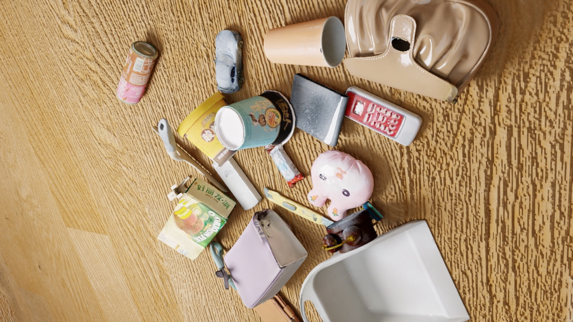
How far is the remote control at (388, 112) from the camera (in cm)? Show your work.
Opposite edges: (345, 93), (420, 128)
Real size across the view ~ 13.7 cm
Size in the image = sqrt((420 - 345)**2 + (128 - 93)**2) = 83 px
Focal length ~ 410 px
Distance from the camera = focal length * real size / size in the image = 410 * 13.7 / 83 = 67.7 cm
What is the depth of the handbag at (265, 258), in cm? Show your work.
Opposite edges: (291, 231), (237, 291)
Real size across the view ~ 18.3 cm
Size in the image = sqrt((291 - 237)**2 + (291 - 231)**2) = 81 px
Distance from the camera = focal length * real size / size in the image = 410 * 18.3 / 81 = 92.6 cm
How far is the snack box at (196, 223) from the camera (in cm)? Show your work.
Opposite edges: (211, 184), (171, 248)
Real size across the view ~ 18.0 cm
Size in the image = sqrt((211 - 171)**2 + (248 - 184)**2) = 75 px
Distance from the camera = focal length * real size / size in the image = 410 * 18.0 / 75 = 98.4 cm
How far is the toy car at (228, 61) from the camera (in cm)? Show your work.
Opposite edges: (228, 29), (229, 93)
Real size across the view ~ 12.4 cm
Size in the image = sqrt((229 - 228)**2 + (93 - 29)**2) = 64 px
Distance from the camera = focal length * real size / size in the image = 410 * 12.4 / 64 = 79.4 cm
